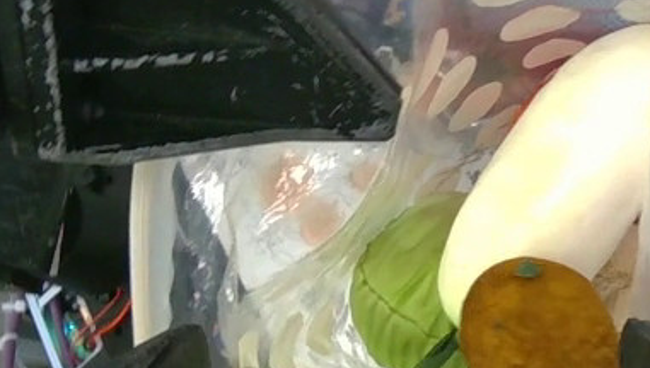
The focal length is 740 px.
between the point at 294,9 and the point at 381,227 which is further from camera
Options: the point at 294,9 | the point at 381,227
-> the point at 381,227
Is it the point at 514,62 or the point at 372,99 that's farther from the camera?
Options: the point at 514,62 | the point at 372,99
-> the point at 514,62
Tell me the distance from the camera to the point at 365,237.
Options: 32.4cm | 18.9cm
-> 32.4cm
